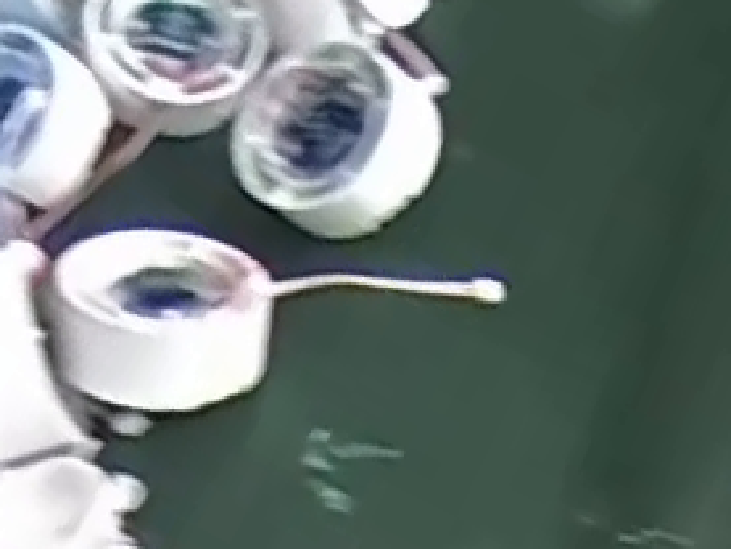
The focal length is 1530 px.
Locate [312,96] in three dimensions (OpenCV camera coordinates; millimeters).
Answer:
(-15, -52, 447)

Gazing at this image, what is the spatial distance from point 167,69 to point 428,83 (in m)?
0.090

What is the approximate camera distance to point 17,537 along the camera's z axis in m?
0.389

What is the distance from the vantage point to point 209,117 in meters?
0.481

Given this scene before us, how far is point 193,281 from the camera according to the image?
0.416m

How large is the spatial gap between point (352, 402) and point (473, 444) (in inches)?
1.35

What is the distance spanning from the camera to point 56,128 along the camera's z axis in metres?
0.452

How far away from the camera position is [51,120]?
0.452 meters

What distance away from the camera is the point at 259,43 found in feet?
1.567

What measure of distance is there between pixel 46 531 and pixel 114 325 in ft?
0.178

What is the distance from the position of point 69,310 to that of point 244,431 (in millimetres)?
58

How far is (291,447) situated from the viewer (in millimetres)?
410

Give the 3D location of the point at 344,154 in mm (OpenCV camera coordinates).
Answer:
(-6, -34, 437)

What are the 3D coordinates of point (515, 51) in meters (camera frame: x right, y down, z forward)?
(0.050, -0.075, 0.507)

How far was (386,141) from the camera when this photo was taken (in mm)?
426

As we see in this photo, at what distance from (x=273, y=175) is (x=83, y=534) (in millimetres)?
116

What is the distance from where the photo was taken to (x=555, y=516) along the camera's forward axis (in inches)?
15.18

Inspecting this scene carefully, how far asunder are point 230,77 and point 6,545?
163mm
